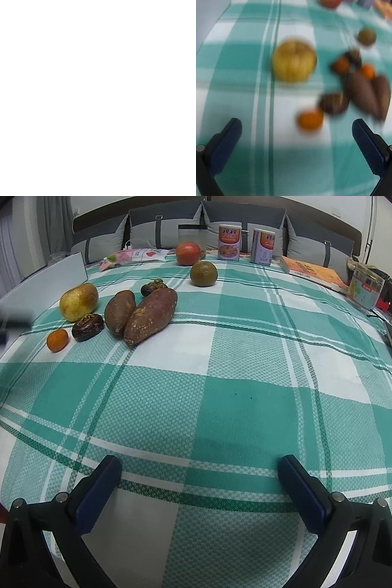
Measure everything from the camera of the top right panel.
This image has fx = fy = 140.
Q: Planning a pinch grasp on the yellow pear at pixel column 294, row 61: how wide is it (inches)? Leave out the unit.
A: 2.4
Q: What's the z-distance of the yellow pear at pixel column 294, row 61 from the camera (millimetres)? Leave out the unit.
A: 164
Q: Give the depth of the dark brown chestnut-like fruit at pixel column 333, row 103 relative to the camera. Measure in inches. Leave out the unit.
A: 6.8
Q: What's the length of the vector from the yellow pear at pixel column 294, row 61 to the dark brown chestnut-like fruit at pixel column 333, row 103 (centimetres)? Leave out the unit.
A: 7.5
